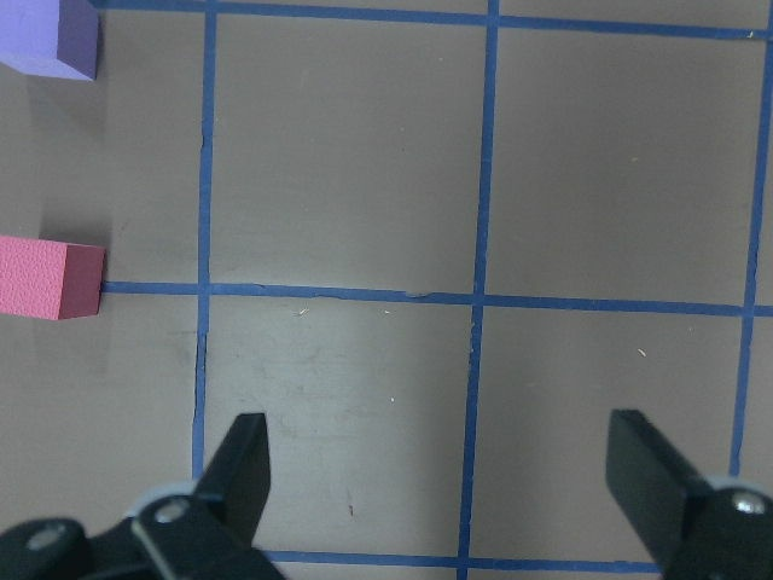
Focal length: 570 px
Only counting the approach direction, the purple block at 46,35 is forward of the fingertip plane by 11.7 in.
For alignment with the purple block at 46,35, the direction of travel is left.
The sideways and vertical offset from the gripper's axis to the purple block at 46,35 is 11.1 in left and 6.7 in up.
